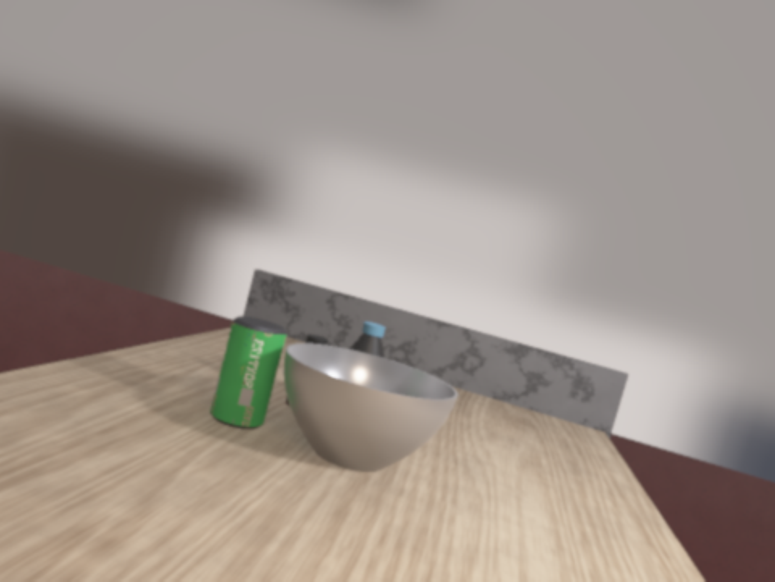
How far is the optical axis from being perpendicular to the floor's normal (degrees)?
4 degrees
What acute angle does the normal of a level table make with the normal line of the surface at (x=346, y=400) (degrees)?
79 degrees
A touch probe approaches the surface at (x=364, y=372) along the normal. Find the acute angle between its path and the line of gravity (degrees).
76 degrees
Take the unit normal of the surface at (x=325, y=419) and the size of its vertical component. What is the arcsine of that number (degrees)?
27 degrees
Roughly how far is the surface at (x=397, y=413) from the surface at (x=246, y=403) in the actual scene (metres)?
0.193 meters
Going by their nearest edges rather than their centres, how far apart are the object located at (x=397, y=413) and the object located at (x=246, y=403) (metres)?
0.009 meters
